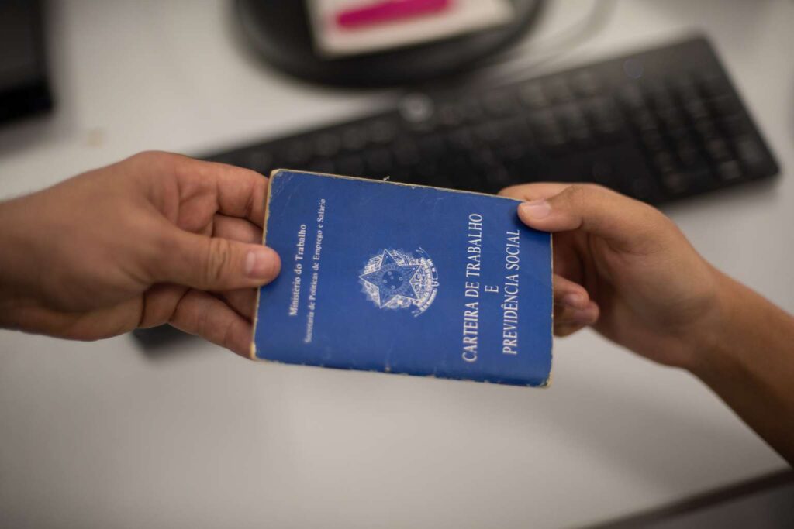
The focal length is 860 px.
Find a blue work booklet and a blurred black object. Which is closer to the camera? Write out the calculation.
Blue work booklet: at (403, 282), depth ≈ 41.3 cm
Blurred black object: at (550, 132), depth ≈ 52.5 cm
Depths: 41.3 < 52.5
Answer: blue work booklet
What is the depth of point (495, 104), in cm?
53.4
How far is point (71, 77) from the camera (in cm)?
57.2
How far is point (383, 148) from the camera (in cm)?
52.2
